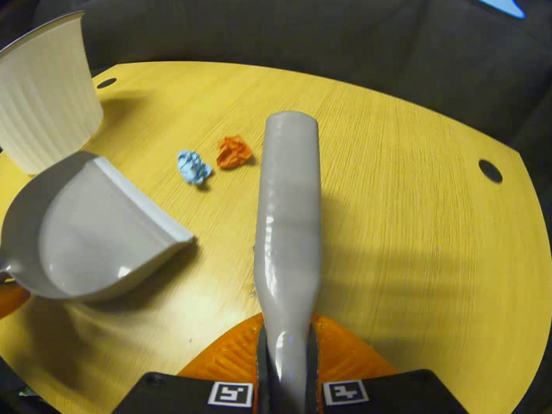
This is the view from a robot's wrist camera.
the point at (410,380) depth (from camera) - 0.058 m
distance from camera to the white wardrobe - Not in view
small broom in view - Yes
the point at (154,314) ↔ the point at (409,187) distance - 0.275 m
